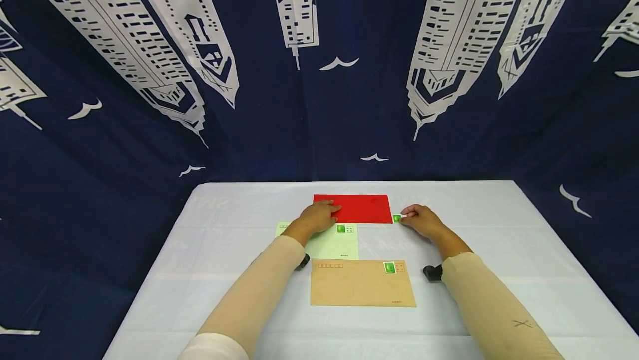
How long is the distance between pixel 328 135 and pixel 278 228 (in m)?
0.309

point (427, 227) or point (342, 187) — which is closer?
point (427, 227)

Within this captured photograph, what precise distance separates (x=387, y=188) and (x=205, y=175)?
581mm

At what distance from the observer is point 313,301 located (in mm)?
514

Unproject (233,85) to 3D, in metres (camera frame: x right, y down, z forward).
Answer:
(-0.159, -0.211, 0.477)

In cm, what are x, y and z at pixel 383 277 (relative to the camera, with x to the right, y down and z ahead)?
(15.9, 24.4, 53.9)

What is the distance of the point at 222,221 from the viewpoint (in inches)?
26.52

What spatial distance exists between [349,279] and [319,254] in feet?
0.307

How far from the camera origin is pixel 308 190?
2.431ft

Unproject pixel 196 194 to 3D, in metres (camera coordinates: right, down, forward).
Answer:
(-0.374, 0.051, 0.765)

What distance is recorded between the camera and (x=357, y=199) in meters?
0.708

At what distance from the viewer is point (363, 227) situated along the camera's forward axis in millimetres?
630

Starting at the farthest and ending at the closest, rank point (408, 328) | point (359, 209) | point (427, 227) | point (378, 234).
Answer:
1. point (359, 209)
2. point (378, 234)
3. point (427, 227)
4. point (408, 328)

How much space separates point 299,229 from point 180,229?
376mm

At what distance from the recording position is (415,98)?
0.527 meters

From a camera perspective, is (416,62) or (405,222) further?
(405,222)

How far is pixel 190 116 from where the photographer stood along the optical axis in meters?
0.559

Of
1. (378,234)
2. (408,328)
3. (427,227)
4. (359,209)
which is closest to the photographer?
(408,328)

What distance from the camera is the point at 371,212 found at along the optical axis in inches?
26.35

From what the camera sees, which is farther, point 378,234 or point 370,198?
point 370,198

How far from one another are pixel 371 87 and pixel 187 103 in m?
0.406

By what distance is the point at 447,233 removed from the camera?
1.633 ft

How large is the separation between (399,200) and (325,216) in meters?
0.254
